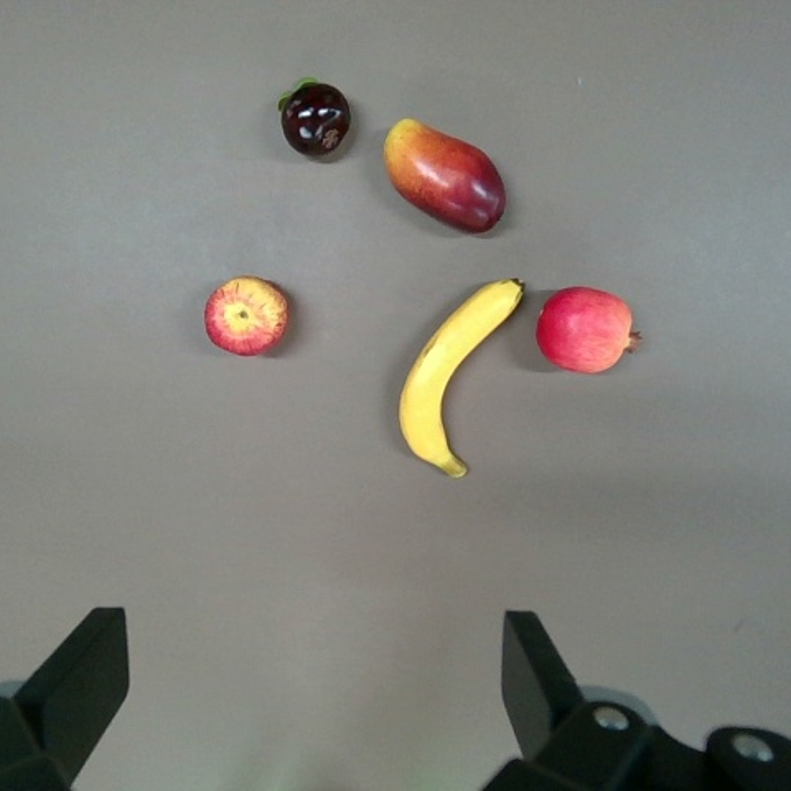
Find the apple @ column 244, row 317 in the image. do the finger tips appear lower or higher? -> The finger tips are lower in the image.
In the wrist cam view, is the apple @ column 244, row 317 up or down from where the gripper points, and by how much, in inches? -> I'd say 4.0 inches up.
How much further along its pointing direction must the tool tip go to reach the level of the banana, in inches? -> 16.2 inches ahead.
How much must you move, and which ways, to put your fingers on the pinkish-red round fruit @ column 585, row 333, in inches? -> 7.9 inches to the right, 3.4 inches up and 14.7 inches forward to get there.
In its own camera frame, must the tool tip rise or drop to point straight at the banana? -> Nudge it up.
